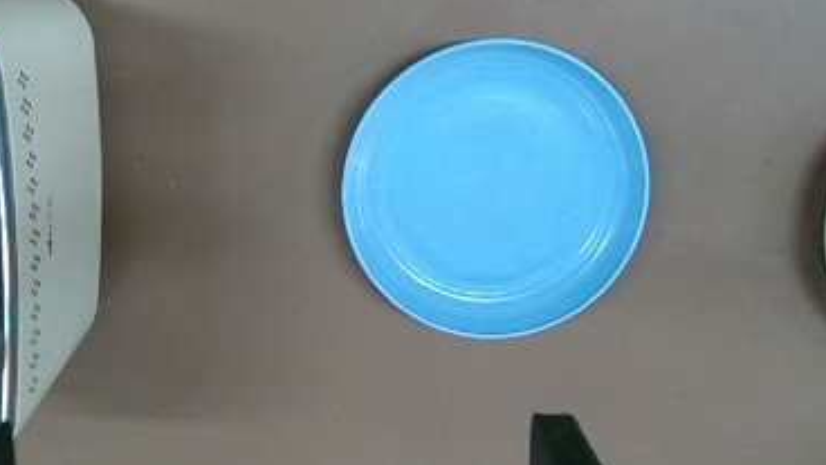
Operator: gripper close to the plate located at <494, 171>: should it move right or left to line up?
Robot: right
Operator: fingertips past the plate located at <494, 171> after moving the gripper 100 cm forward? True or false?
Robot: true
